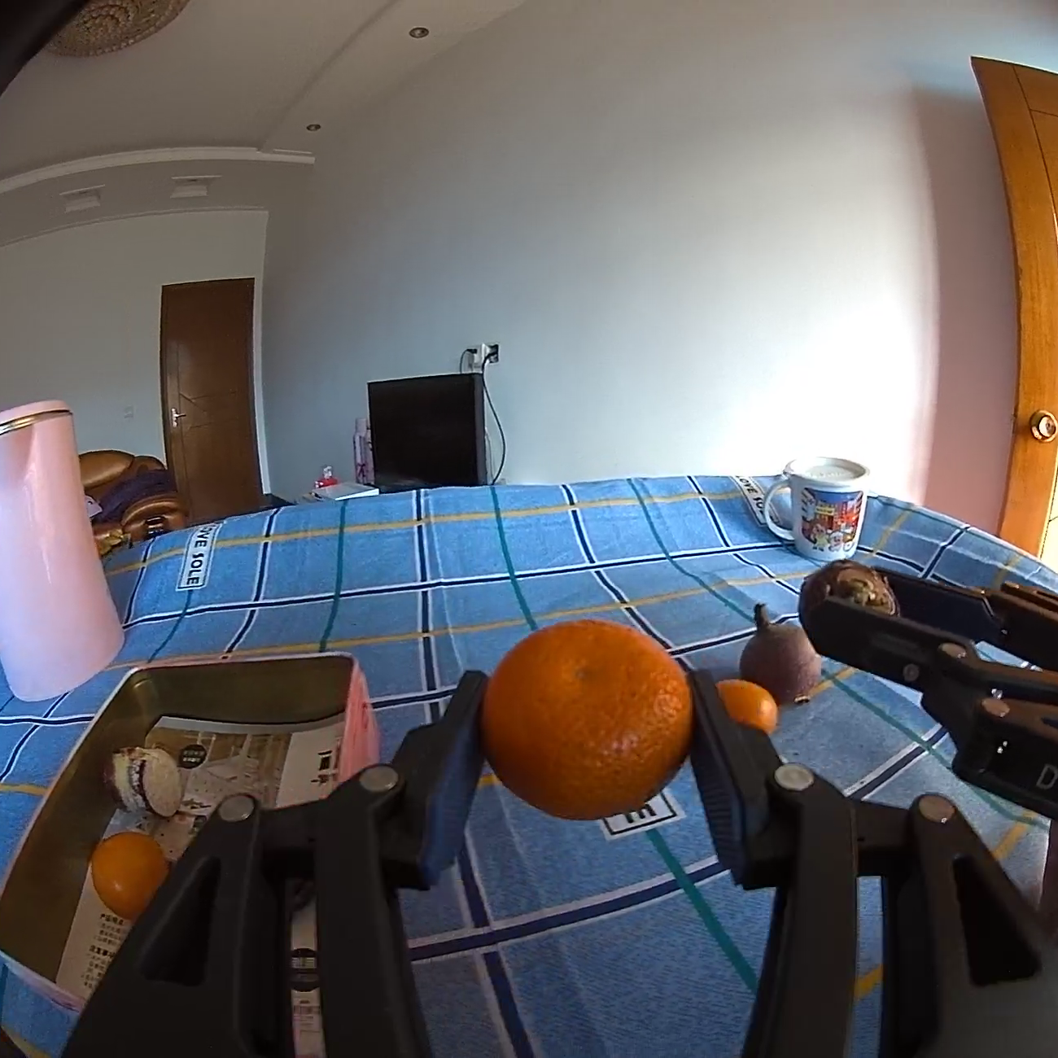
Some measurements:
If a photographer sorted just the orange fruit near [588, 714] and the printed mug into near and far layers, would the printed mug go in the foreground or the background?
Answer:
the background
Which side of the frame, left or right, would you cut away to lose the printed mug while keeping the orange fruit near [588, 714]?
Answer:
right
If a person looks straight into the lens, is the orange fruit near [588, 714] on their right side relative to the printed mug?
Answer:
yes
Is `depth(the printed mug) - depth(the orange fruit near [588, 714])` positive or negative?
Answer:
positive
If you rotated this photo by 180 degrees, would the orange fruit near [588, 714] be the higher of the two, compared with the printed mug?
Answer:
yes
